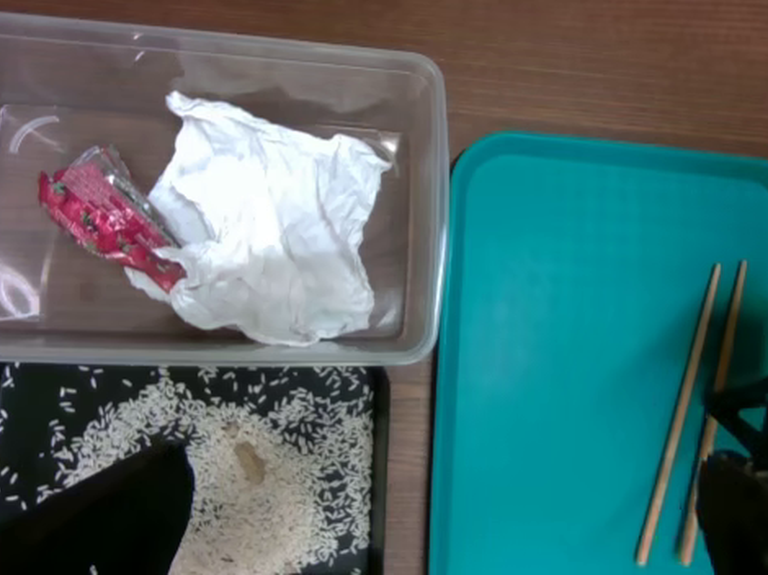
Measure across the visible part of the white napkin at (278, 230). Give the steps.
Actual size ≈ 14.6 cm
Edge pixels: (151, 200), (356, 249)
Apparent size = √((356 - 151)² + (249 - 200)²) = 211 px
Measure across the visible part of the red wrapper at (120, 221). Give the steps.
Actual size ≈ 4.8 cm
Edge pixels: (83, 246), (147, 204)
Apparent size = √((147 - 83)² + (246 - 204)²) = 77 px
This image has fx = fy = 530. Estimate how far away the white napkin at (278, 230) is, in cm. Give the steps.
Depth = focal length × actual size / apparent size = 530 × 14.6 / 211 = 36.7 cm
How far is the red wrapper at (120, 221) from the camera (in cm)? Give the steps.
Depth = focal length × actual size / apparent size = 530 × 4.8 / 77 = 33.0 cm
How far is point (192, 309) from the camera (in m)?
0.317
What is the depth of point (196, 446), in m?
0.365
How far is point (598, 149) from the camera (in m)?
0.425
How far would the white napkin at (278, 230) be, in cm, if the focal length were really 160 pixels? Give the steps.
Depth = focal length × actual size / apparent size = 160 × 14.6 / 211 = 11.1 cm
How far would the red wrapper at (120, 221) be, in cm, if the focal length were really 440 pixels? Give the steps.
Depth = focal length × actual size / apparent size = 440 × 4.8 / 77 = 27.4 cm
